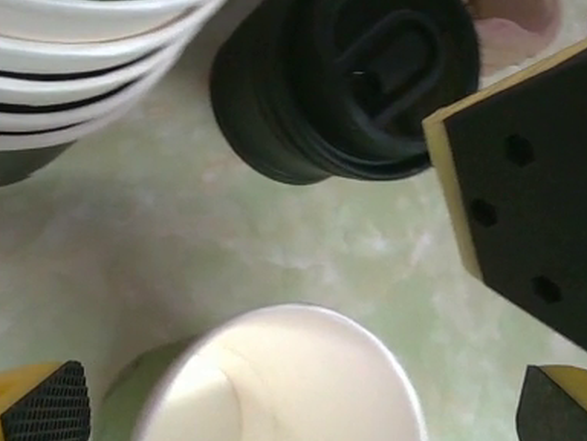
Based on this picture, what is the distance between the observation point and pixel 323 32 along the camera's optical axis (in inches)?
7.81

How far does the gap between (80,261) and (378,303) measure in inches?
5.94

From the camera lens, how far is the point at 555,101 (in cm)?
8.9

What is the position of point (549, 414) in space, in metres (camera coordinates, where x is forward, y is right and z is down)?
(0.085, 0.036, 0.027)

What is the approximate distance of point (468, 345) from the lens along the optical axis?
34.2 cm

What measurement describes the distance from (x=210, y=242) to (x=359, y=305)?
0.086 metres

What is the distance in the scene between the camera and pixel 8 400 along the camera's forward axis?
0.078 meters

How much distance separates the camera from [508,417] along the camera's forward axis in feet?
1.139

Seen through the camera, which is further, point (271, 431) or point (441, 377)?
point (441, 377)

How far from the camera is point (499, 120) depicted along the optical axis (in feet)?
0.328

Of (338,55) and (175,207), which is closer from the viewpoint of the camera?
(338,55)

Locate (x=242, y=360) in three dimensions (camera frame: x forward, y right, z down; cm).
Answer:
(26.1, -2.2, 5.9)

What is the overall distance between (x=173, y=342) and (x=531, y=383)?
0.193 metres

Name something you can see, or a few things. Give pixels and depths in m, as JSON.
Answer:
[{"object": "green table", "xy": [112, 245], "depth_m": 0.256}]

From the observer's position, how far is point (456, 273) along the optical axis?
1.139 feet

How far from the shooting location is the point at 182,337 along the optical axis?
264mm

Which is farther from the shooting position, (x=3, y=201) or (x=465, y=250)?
(x=3, y=201)

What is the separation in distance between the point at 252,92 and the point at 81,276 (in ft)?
0.336
